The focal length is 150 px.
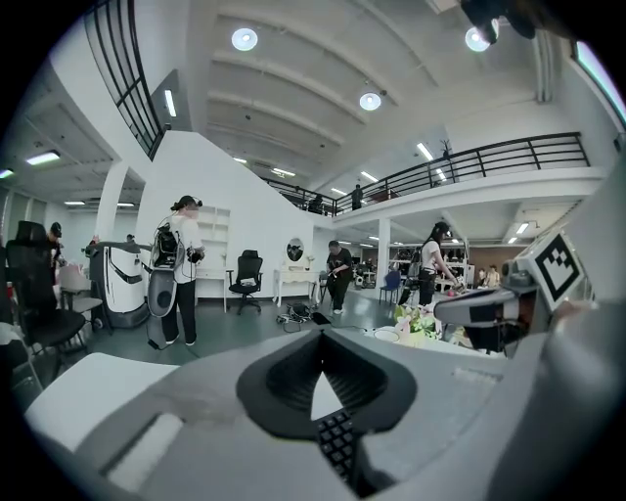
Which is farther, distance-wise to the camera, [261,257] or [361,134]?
[361,134]

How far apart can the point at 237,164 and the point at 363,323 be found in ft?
13.245

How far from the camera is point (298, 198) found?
16.696 ft

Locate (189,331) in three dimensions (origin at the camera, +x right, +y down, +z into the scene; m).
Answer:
(-1.402, 0.847, 1.209)

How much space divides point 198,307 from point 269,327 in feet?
4.677

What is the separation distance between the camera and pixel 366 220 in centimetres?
427.4

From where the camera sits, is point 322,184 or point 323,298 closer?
point 323,298

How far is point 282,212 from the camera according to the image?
3279 millimetres

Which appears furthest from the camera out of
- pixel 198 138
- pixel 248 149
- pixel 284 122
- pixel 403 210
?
pixel 248 149

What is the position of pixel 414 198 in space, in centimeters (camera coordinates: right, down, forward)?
(232.8, -134.8, 303.7)

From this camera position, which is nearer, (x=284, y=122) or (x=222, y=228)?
(x=222, y=228)

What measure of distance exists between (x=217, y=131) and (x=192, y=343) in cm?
704.2

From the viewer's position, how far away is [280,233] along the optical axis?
3.259m

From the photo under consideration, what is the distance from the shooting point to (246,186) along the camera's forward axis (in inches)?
110.76

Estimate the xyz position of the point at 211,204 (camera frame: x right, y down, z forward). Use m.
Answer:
(-2.051, -0.964, 2.446)

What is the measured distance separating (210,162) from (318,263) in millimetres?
4811

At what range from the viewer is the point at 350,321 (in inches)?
96.33

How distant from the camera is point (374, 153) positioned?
4.368 meters

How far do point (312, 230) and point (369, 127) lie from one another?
14.879 feet

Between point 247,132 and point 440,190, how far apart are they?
21.910 feet

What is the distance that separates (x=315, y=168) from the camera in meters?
6.928

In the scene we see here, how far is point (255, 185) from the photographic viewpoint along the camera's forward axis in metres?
2.919

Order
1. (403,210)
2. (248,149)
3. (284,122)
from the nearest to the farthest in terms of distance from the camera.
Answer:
(403,210), (284,122), (248,149)
